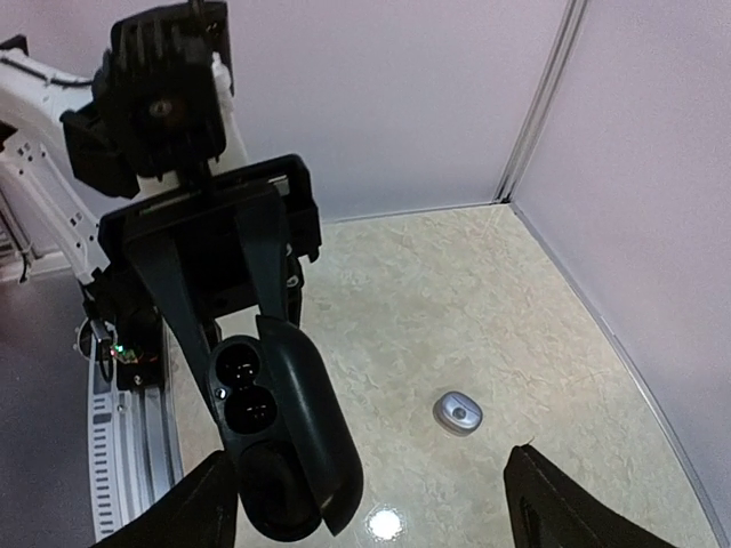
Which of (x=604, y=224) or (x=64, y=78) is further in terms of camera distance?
(x=604, y=224)

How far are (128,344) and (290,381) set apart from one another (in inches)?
17.76

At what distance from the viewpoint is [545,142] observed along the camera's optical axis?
2.391 ft

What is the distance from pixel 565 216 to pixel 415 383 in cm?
47.5

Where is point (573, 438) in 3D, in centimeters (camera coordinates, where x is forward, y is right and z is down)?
(47.5, 30.0, 24.1)

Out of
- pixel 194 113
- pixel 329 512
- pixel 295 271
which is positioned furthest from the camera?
pixel 295 271

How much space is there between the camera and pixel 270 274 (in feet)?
0.455

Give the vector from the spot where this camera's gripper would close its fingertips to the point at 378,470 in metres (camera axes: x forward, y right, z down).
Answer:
(0.334, 0.013, 0.185)

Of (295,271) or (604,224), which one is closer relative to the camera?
(295,271)

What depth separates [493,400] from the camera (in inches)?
20.07

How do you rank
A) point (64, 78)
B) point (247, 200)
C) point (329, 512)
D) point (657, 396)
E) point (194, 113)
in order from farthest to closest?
1. point (657, 396)
2. point (64, 78)
3. point (247, 200)
4. point (194, 113)
5. point (329, 512)

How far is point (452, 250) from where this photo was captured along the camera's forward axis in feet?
2.304

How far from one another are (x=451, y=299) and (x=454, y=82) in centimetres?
37.9

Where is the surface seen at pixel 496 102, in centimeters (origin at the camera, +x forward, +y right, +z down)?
(67.9, 25.1, -33.1)

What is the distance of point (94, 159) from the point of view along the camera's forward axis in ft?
0.716

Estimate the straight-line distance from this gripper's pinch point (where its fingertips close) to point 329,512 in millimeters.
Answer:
16

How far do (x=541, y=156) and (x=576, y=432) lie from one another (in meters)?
0.553

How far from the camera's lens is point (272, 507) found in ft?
0.304

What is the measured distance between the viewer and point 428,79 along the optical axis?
0.600 m

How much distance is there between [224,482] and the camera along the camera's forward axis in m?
0.085

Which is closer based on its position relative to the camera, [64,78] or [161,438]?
[64,78]

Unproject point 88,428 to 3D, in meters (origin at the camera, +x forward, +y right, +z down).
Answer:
(0.390, -0.363, 0.204)

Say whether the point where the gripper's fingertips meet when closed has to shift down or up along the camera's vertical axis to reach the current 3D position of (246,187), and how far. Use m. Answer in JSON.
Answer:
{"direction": "up", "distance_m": 0.089}

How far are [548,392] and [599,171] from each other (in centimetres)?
40.6

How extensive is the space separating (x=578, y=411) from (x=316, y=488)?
562 millimetres

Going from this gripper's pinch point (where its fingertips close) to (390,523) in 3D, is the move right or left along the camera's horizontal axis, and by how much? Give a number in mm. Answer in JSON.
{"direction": "right", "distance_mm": 25}

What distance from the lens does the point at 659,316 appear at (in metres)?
0.532
